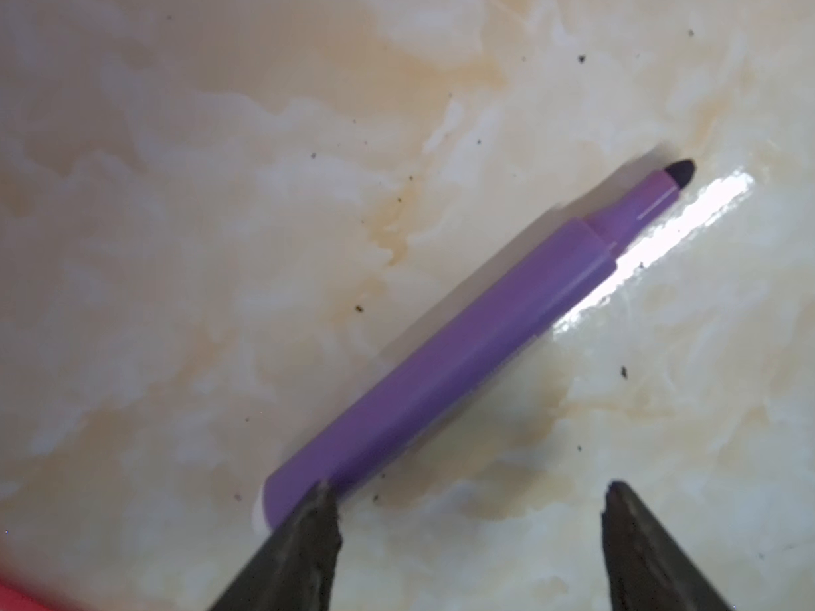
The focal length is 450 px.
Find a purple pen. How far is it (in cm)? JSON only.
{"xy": [570, 262], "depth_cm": 9.8}
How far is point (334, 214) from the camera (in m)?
0.10
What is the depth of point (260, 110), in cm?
9.7
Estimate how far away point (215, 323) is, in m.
0.10
